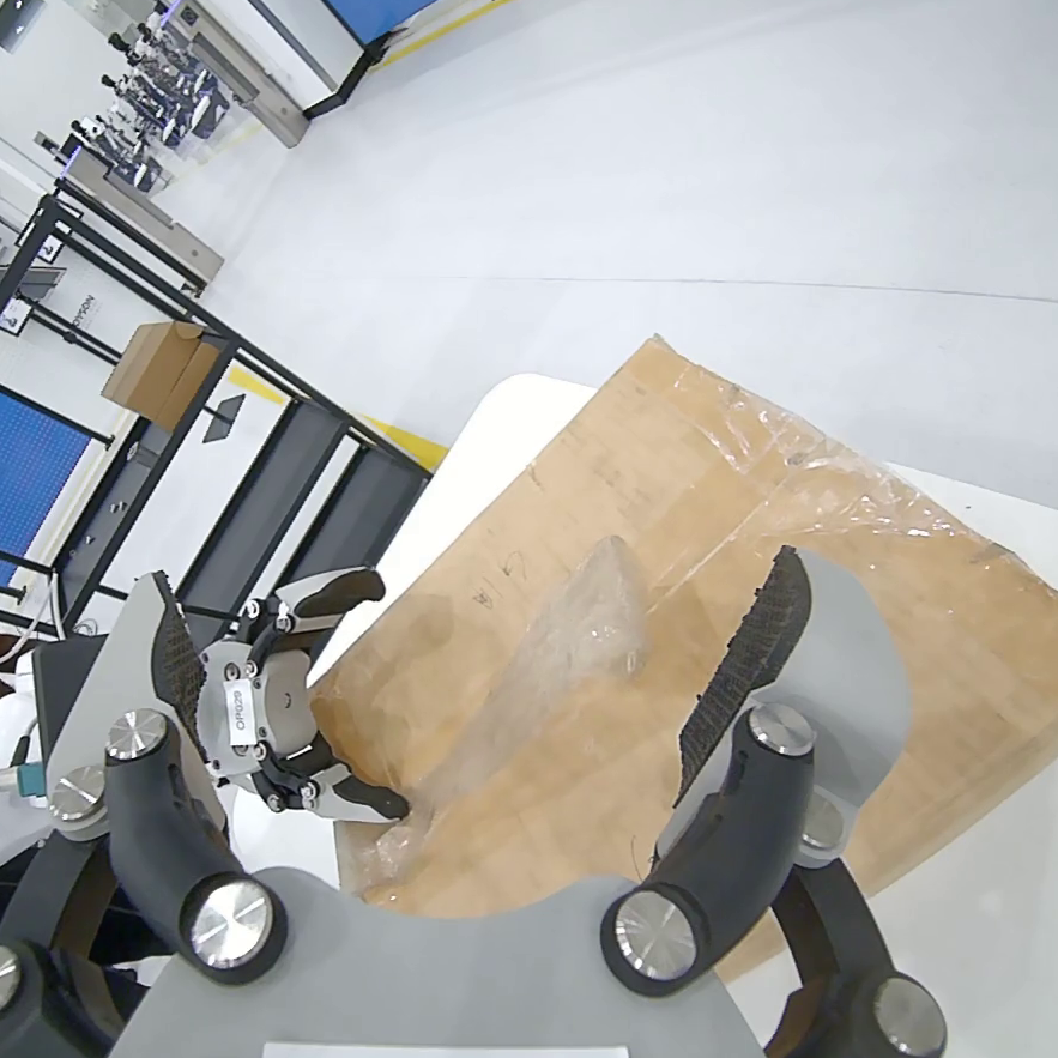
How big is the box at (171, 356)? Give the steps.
Actual size ≈ 21.2 cm
Endpoints: (139, 413), (190, 324)
Size in the image = sqrt((190 - 139)^2 + (413 - 324)^2) = 103 px
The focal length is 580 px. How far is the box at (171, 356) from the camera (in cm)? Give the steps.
Distance from the camera = focal length * actual size / size in the image = 580 * 21.2 / 103 = 119.4 cm
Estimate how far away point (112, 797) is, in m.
0.072
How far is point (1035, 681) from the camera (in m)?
0.157
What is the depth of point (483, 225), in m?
1.986
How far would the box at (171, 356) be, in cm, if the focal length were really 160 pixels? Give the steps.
Distance from the camera = focal length * actual size / size in the image = 160 * 21.2 / 103 = 32.9 cm
